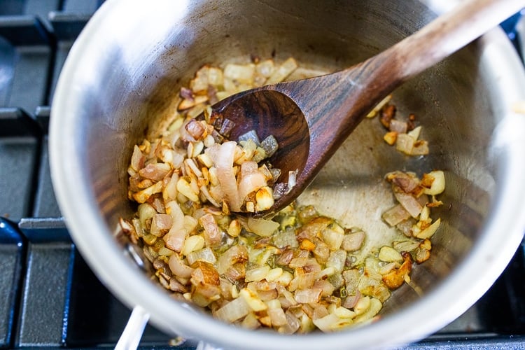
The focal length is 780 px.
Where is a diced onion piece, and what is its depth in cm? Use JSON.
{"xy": [227, 173], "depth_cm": 35.4}
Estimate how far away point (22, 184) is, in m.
0.396
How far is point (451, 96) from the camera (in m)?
0.360
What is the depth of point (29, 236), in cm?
37.1
